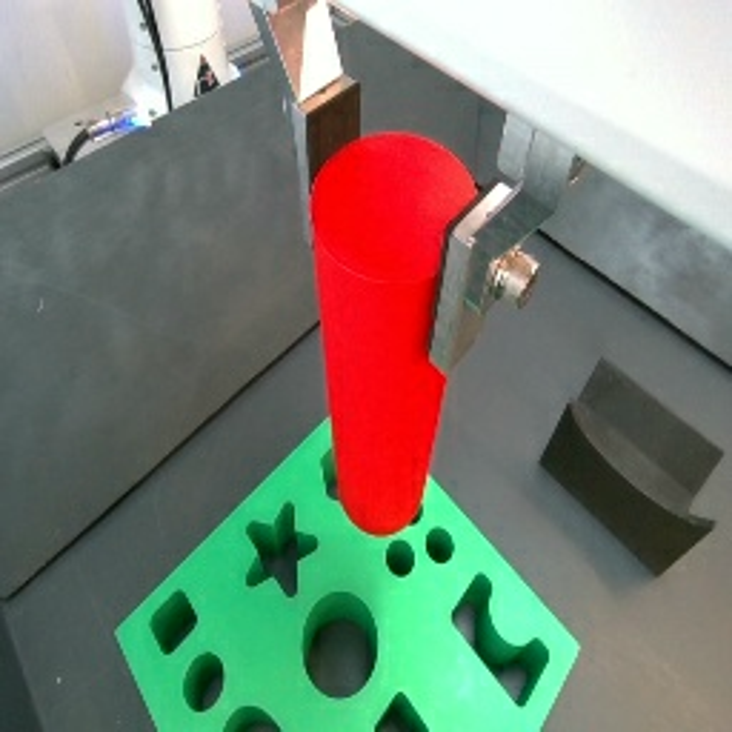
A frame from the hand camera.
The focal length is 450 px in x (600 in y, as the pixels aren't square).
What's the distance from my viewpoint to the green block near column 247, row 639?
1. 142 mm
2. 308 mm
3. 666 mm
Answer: 2
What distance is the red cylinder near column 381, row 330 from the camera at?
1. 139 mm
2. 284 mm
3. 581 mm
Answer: 1
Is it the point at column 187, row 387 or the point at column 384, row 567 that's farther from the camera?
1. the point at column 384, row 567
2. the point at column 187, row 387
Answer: 2
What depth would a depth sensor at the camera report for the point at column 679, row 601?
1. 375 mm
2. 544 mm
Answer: 1
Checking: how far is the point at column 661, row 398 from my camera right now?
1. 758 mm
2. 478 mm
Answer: 2
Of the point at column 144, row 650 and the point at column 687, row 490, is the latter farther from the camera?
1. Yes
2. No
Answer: 1
